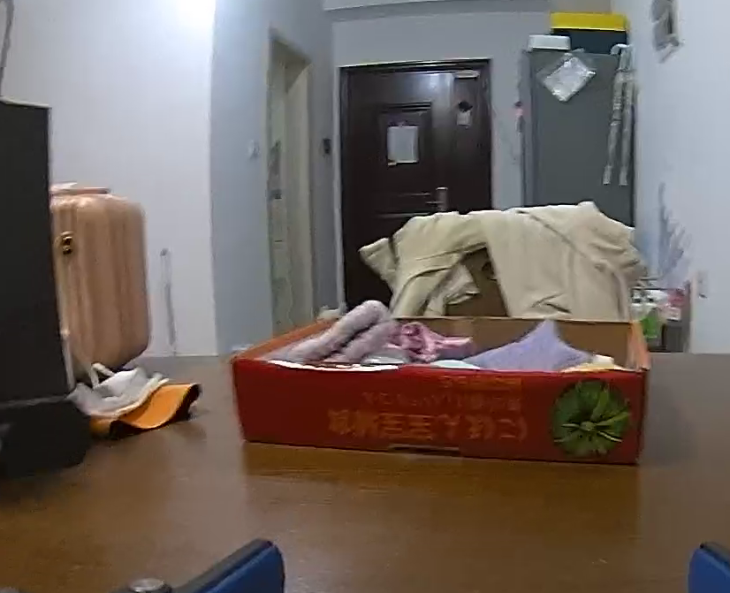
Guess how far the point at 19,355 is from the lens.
Roughly 56.9 cm.
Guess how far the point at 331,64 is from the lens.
Roughly 492.1 cm.
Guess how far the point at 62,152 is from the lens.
Roughly 316.1 cm.
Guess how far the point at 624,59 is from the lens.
Roughly 297.0 cm.
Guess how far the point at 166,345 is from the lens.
Roughly 317.4 cm.
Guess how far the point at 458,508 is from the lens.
Roughly 39.2 cm.
